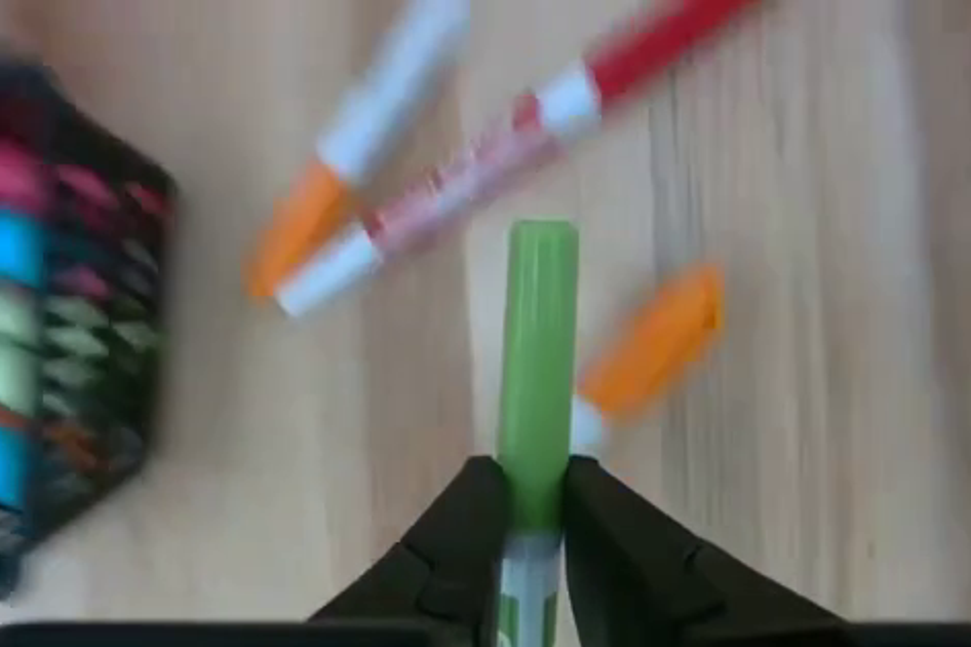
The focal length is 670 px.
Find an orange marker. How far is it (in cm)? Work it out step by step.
Pixel: (672, 329)
Edges: (623, 339), (669, 382)
Size in pixels = √((669 − 623)² + (382 − 339)²) = 63 px
Actual size ≈ 1.3 cm
Depth = focal length × actual size ÷ size in pixels = 670 × 1.3 ÷ 63 = 13.8 cm
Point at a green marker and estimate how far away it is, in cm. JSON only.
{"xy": [532, 422], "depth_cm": 9.6}
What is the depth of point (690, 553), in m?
0.073
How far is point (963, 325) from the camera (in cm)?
13.1
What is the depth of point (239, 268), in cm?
17.6
